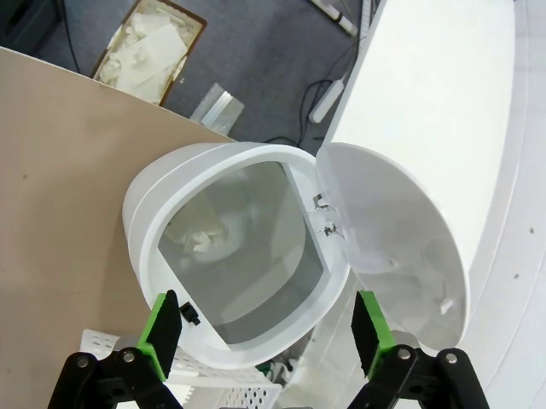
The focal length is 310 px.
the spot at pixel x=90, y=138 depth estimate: 8.8 inches
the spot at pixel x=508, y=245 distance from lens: 36.3 inches
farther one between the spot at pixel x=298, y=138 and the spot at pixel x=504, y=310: the spot at pixel x=298, y=138
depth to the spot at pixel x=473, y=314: 37.4 inches
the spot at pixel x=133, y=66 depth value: 33.2 inches
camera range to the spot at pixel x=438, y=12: 17.4 inches
